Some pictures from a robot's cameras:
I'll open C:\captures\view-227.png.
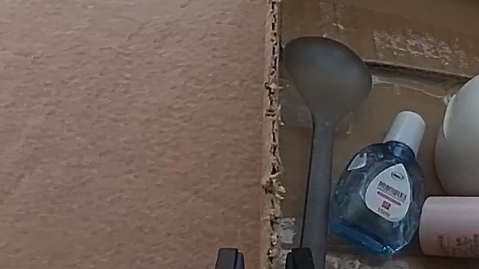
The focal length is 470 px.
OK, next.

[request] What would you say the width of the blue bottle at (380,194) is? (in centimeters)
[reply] 2.8 centimeters
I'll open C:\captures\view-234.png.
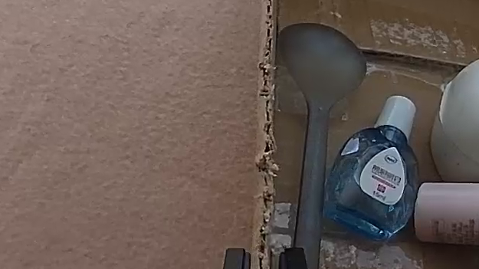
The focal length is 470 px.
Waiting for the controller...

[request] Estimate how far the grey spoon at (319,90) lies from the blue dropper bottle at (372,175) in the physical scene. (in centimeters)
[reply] 4.3 centimeters
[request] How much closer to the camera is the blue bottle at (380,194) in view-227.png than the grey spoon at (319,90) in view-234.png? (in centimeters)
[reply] 2.9 centimeters
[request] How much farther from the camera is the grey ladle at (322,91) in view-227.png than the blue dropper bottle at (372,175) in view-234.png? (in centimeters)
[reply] 3.1 centimeters
